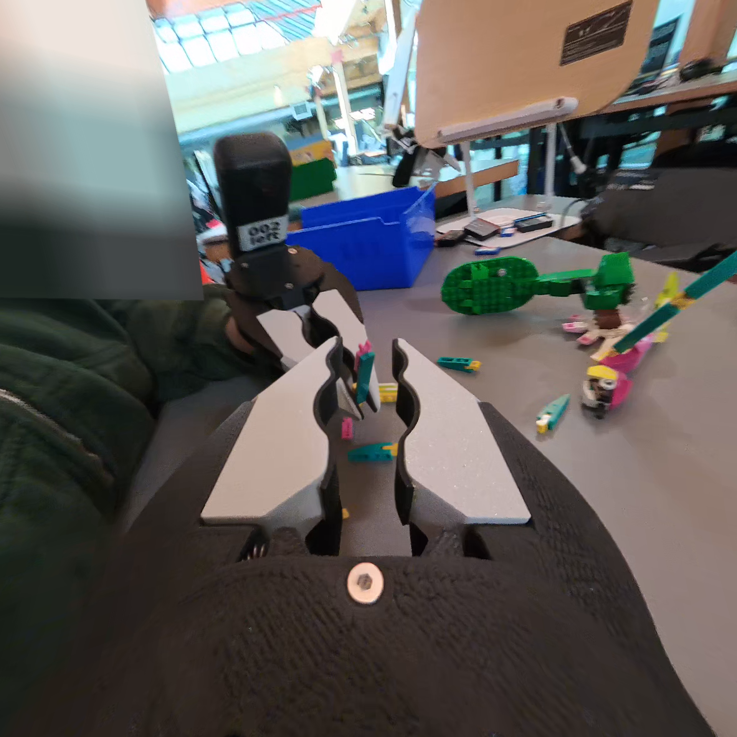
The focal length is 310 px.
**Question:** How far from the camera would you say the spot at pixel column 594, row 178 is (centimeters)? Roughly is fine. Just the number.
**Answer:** 194

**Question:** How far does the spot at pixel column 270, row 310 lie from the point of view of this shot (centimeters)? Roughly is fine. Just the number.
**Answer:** 22

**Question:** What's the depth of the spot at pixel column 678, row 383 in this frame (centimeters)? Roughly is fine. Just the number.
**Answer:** 22

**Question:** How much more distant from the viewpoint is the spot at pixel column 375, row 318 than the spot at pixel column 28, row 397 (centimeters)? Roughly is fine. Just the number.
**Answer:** 23

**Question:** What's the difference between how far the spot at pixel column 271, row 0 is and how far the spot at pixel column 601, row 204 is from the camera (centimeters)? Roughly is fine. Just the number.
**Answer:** 398

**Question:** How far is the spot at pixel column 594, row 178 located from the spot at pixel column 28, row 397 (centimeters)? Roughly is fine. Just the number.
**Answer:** 267

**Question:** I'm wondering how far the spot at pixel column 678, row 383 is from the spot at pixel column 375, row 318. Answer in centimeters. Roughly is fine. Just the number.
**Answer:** 29

